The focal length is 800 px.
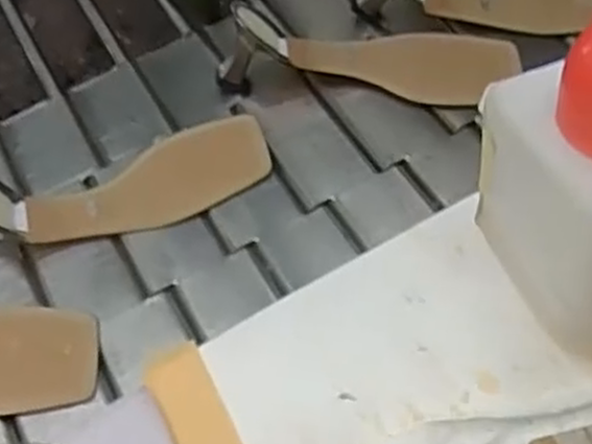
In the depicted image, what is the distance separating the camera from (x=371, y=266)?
482mm

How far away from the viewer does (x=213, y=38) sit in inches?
27.22

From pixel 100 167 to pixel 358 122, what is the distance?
20.3 centimetres

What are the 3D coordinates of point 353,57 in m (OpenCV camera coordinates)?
(0.046, -0.130, 0.641)

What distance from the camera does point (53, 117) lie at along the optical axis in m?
0.669

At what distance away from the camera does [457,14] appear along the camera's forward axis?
65.2 centimetres

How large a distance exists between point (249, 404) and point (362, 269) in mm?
107

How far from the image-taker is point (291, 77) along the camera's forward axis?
658 millimetres

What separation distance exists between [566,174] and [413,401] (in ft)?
0.485

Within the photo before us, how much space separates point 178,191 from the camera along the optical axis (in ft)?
1.984

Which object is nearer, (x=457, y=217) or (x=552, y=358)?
(x=552, y=358)

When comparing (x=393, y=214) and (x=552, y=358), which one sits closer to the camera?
(x=552, y=358)

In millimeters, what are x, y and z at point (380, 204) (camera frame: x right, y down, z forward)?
(61, -13, 578)

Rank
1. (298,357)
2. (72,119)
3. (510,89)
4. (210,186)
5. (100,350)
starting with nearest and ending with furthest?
(510,89) < (298,357) < (100,350) < (210,186) < (72,119)

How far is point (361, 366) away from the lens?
44.5cm

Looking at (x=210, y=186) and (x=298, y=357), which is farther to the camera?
(x=210, y=186)

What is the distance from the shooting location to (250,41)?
0.632 meters

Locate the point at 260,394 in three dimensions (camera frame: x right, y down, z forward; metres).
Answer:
(-0.020, 0.095, 0.442)

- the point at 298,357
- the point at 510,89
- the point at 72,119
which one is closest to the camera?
the point at 510,89

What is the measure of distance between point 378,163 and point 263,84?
0.129 m

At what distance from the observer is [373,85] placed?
639 mm

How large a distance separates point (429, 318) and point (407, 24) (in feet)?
1.189

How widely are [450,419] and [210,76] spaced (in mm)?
365
